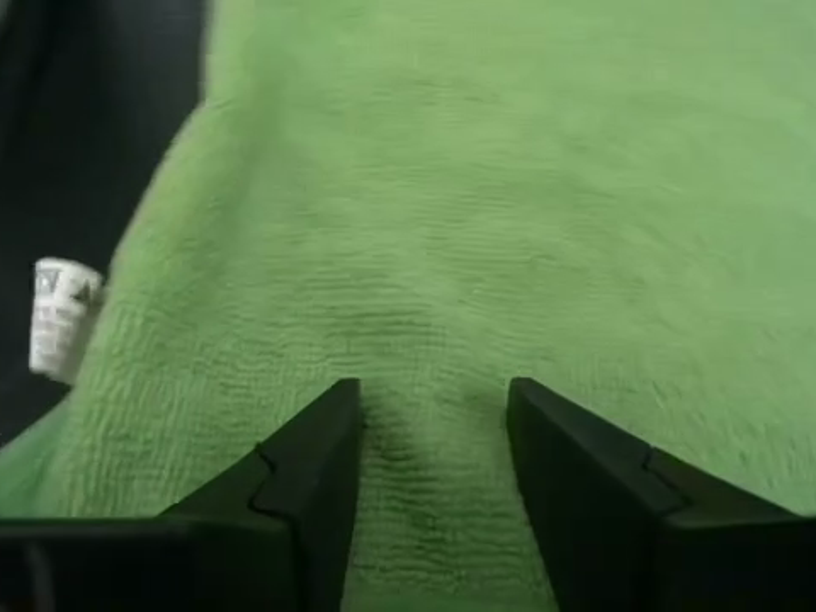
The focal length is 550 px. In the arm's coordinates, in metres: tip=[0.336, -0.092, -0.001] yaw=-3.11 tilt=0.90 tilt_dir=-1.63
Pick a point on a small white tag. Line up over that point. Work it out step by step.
Small white tag: pixel (60, 315)
Spot straight below the gripper: (436, 410)
Error right in the picture ≈ -0.080 m
Error up in the picture ≈ 0.021 m
Picture right, in the arm's axes = (cos(yaw), sin(yaw)) = (cos(-3.11), sin(-3.11)) = (-1.000, -0.032)
Picture up, in the arm's axes = (-sin(yaw), cos(yaw)) = (0.032, -1.000)
Move = error right * picture right + error up * picture up = -0.080 * (-1.000, -0.032) + 0.021 * (0.032, -1.000) = (0.081, -0.018) m
Target = tip + move = (0.336, -0.092) + (0.081, -0.018) = (0.417, -0.110) m
Distance to move = sqrt(0.081^2 + (-0.018)^2) = 0.083 m
Already lined up (within 0.02 m)? 0.083 >= 0.02, so no
